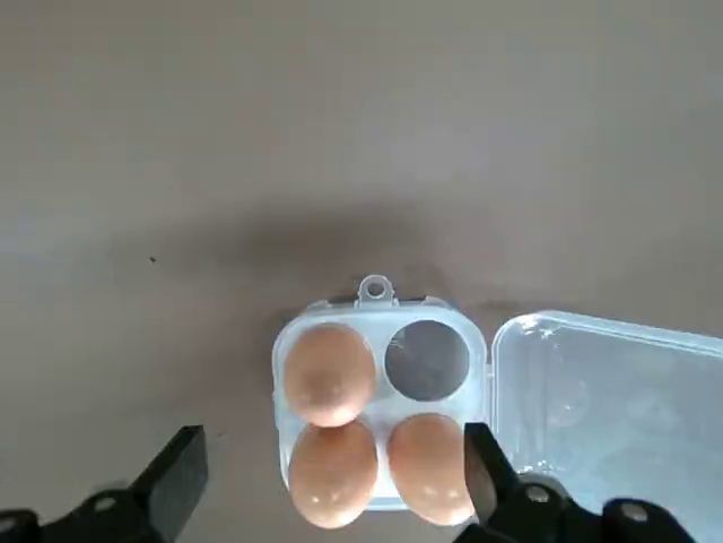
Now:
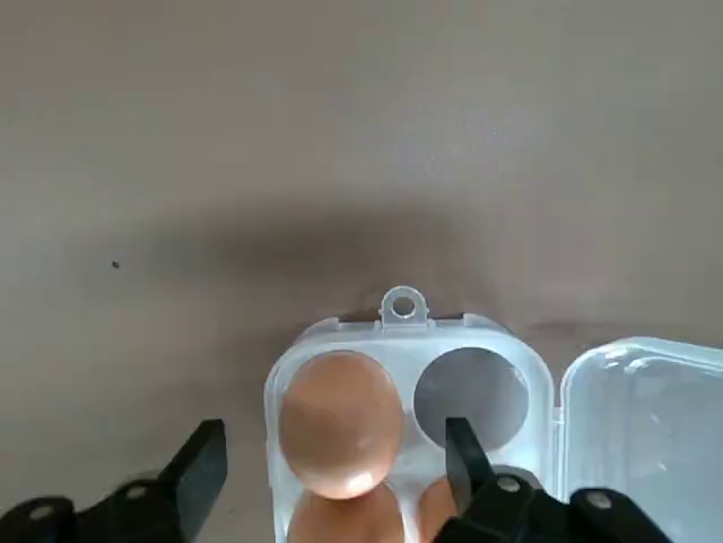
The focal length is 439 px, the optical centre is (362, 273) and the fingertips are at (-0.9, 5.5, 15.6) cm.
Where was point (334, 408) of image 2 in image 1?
[324, 364]
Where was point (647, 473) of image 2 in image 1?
[558, 413]
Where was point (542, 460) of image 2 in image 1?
[480, 405]
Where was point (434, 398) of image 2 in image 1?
[400, 358]
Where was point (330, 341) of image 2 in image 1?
[321, 315]
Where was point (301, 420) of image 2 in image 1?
[299, 375]
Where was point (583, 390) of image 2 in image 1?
[509, 351]
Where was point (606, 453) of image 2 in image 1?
[528, 398]
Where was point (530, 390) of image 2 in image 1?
[470, 352]
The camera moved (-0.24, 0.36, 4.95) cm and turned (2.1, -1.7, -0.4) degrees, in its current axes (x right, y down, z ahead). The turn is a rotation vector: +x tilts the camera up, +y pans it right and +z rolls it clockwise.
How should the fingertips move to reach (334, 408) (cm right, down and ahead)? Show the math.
Match in image 1: (324, 364)
Lens distortion: small
With the camera's turn undone = (324, 364) rotated by (-2.1, 1.7, 0.4) degrees = (336, 380)
Disparity in y = 380 − 408 = -28 px
Pixels from centre = 380 − 273 = 107 px
Depth = (focal length × move down − pixels from centre × move ahead) ÷ disparity = (439 × 0.36 − 107 × 4.95) ÷ (-28) = (158.04 − 529.65) ÷ (-28) = -371.61 ÷ (-28) = 13.3 cm
Right of the camera = (x − centre x) × depth ÷ focal length = (334 − 362) × 13.3 ÷ 439 = -0.8 cm
Down from the camera = (y − centre y) × depth ÷ focal length = (408 − 273) × 13.3 ÷ 439 = 4.1 cm
From the fingertips = (right, down, depth) − fingertips = (-0.8, 4.1, 13.3) − (-0.9, 5.5, 15.6) = (0.1, -1.4, -2.3) cm
Is that point where the fingertips would close? maybe
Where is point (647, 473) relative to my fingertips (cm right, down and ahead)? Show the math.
Match in image 1: (558, 413)
Lens distortion: small
With the camera's turn undone = (558, 413) rotated by (-2.1, 1.7, 0.4) degrees = (575, 435)
Disparity in x = 575 − 647 = -72 px
Pixels from centre = 575 − 362 = 213 px
Depth = (focal length × move right − pixels from centre × move ahead) ÷ disparity = (439 × (-0.24) − 213 × 4.95) ÷ (-72) = (-105.36 − 1054.35) ÷ (-72) = -1159.71 ÷ (-72) = 16.1 cm
Right of the camera ≈ 10.6 cm
Down from the camera ≈ 7.4 cm
From the fingertips = (right, down, depth) − fingertips = (10.6, 7.4, 16.1) − (-0.9, 5.5, 15.6) = (11.5, 1.9, 0.5) cm
Is that point where the fingertips would close? no
